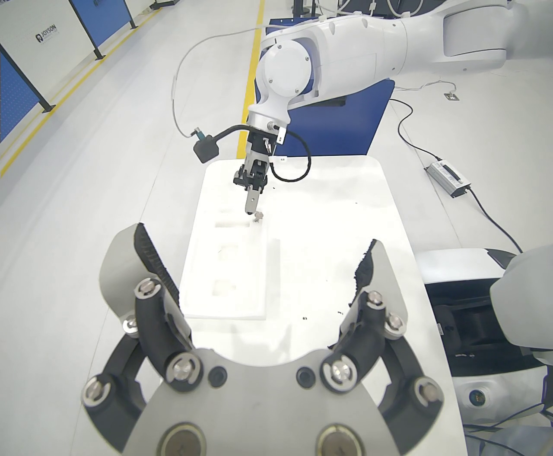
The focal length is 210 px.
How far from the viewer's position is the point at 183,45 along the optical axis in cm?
289.2

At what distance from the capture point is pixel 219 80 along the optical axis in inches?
89.41

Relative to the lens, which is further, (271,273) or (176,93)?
(176,93)

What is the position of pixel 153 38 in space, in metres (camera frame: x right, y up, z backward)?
(-1.894, 3.275, -3.244)

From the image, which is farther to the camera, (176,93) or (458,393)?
(176,93)

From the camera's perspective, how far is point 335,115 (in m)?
0.656

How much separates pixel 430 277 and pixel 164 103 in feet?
8.645

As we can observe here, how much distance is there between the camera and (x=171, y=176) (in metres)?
1.549

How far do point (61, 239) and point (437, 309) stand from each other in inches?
85.11

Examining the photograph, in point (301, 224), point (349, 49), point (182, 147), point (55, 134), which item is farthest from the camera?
point (55, 134)

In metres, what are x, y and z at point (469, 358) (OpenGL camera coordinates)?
(0.709, -0.439, -0.649)

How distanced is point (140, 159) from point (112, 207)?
0.498m

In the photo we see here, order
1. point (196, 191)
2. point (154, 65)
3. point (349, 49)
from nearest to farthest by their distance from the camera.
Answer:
point (349, 49), point (196, 191), point (154, 65)

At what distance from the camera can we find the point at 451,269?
29.28 inches

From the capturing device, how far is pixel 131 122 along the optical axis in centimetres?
196.9

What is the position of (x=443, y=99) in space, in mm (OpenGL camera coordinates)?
(1758, 1298, -1886)

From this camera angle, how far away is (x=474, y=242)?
1.149m

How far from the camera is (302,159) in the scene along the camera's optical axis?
2.359ft

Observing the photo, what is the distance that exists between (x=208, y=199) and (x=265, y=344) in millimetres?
448

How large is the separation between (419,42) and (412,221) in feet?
3.909

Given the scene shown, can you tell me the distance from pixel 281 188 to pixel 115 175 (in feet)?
5.261

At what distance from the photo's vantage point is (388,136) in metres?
1.662
